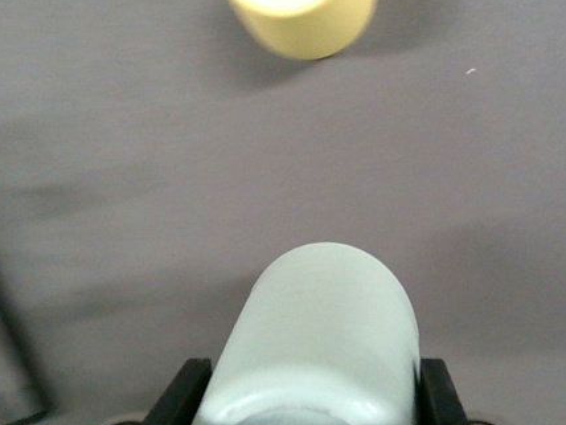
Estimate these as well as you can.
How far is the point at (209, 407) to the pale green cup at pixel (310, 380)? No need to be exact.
1 in
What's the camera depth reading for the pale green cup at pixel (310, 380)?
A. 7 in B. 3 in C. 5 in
C
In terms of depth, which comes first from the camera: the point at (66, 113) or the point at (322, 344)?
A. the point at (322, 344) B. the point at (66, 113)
A
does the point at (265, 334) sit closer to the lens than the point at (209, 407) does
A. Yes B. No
B
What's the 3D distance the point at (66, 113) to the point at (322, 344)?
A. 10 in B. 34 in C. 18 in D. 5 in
A
